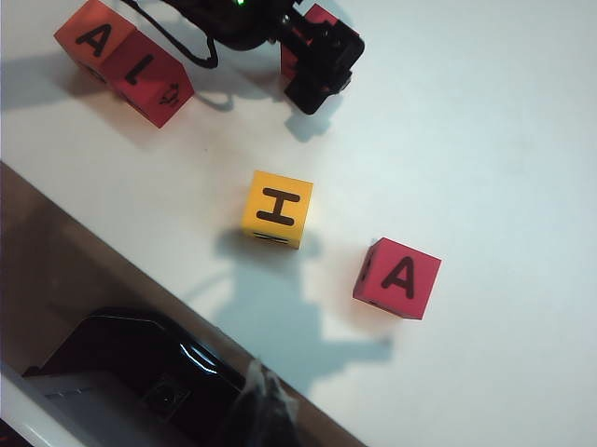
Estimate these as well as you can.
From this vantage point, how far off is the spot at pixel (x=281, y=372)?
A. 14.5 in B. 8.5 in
A. 14.5 in
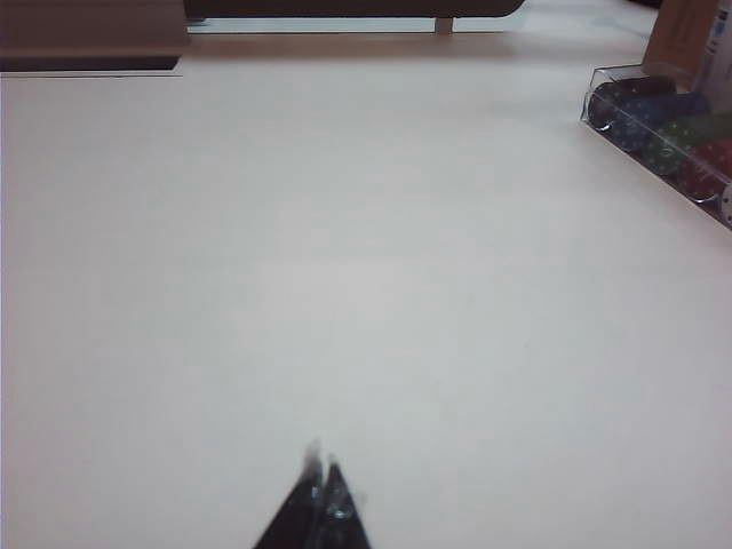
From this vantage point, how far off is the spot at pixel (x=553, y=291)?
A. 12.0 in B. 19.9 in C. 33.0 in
A. 12.0 in
